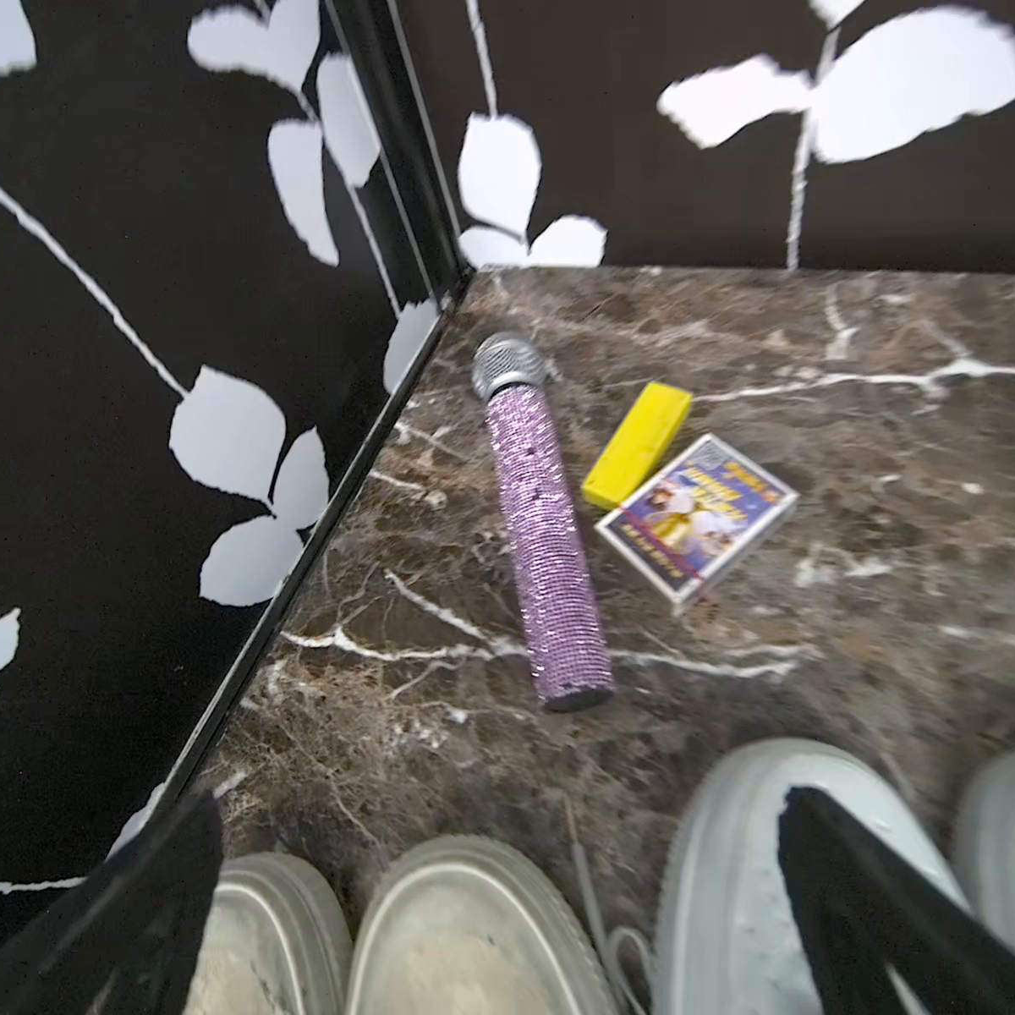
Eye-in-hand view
Is the purple rhinestone microphone located at column 507, row 375's width under 2 cm? Answer: Nope.
I'm curious how long the purple rhinestone microphone located at column 507, row 375 is. In centimeters, please. Answer: 22.7 cm.
depth from camera for the purple rhinestone microphone located at column 507, row 375
In centimeters, please. Answer: 36.7 cm.
Give me the depth of the yellow block located at column 653, row 420. In centimeters, please. Answer: 35.6 cm.
